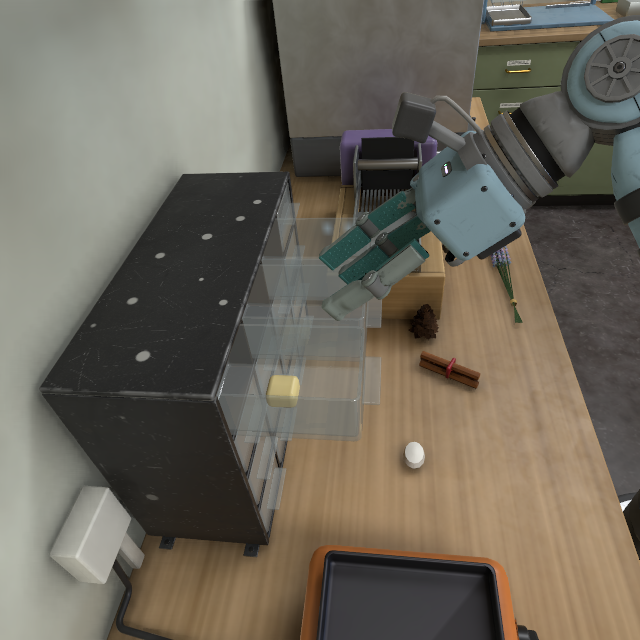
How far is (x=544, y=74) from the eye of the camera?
2204 millimetres

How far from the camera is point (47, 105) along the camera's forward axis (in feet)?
1.443

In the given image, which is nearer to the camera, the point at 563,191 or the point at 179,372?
the point at 179,372

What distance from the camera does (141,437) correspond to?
459mm

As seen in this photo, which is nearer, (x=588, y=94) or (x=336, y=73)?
(x=588, y=94)

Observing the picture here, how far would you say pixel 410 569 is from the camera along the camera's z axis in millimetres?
474

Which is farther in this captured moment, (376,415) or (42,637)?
(376,415)

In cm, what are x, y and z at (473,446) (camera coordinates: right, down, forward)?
(21.5, 17.8, 68.3)

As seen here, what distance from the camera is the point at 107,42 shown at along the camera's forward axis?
0.530 meters

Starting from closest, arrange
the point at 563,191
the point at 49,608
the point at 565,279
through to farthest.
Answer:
the point at 49,608, the point at 565,279, the point at 563,191

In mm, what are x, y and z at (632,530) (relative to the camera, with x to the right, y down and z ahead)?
(617, 415, 960)

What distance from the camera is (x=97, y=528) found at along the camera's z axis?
47.4cm

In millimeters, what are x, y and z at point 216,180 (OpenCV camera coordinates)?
(-146, -196, 684)

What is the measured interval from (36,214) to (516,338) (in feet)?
2.349

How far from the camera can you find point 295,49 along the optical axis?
3.596 ft

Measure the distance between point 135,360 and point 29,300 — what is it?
10.2 cm

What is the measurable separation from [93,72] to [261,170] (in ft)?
2.237

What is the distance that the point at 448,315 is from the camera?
0.879 m

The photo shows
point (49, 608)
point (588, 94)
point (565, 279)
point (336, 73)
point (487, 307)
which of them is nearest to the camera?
point (588, 94)

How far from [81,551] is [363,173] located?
0.793 m

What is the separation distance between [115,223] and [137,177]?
0.265 feet

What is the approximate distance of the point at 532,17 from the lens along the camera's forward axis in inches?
88.08

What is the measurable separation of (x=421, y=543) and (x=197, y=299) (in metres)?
0.396
